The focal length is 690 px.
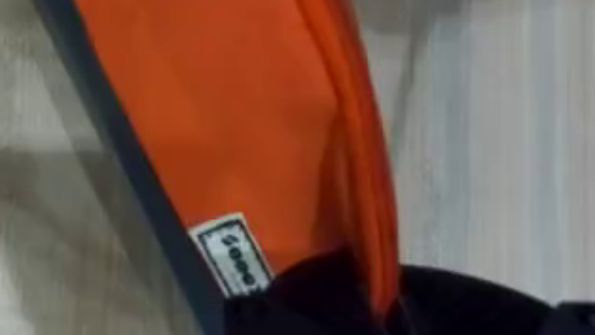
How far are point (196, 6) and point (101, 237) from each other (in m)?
0.102

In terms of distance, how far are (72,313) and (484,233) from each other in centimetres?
18.3

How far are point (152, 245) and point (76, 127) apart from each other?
52mm

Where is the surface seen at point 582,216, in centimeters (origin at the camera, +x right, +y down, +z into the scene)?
(13.2, 2.4, 34.3)

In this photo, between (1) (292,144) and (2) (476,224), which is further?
(2) (476,224)

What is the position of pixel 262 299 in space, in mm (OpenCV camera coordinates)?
(-8, 31, 161)

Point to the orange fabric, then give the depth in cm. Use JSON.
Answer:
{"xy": [216, 61], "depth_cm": 19.1}

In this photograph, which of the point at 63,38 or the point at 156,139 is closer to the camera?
the point at 156,139

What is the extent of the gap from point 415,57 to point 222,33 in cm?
14.5

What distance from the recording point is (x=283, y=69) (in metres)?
0.187

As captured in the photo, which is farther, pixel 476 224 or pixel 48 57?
pixel 476 224

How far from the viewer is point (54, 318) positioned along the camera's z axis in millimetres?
239

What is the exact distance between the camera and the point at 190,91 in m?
0.195

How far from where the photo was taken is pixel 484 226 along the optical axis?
32.0 centimetres

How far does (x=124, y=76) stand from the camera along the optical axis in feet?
0.660

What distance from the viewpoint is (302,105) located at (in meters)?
0.188

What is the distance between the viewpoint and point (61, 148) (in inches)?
9.75

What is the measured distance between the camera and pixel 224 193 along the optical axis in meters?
0.200
